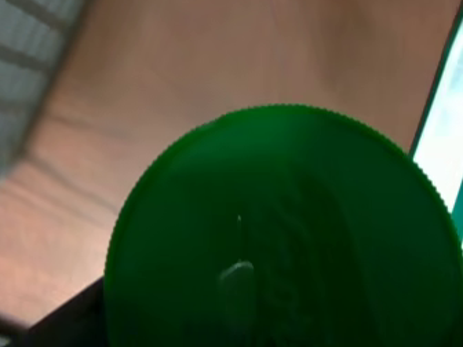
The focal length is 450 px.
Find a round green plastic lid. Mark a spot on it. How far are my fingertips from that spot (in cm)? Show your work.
Where the fingertips would meet: pixel (268, 300), depth ≈ 9.5 cm
Round green plastic lid: pixel (287, 270), depth ≈ 7.7 cm
Forward = object depth − fingertip depth = 7.7 − 9.5 = -1.8 cm
Right of the fingertips ≈ 0.3 cm
Down from the fingertips ≈ -1.2 cm
Total distance = √(forward² + right² + down²) = √((-1.8)² + 0.3² + (-1.2)²) = 2.2 cm
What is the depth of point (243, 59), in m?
0.420
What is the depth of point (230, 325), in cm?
7.5
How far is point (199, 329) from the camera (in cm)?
7.5
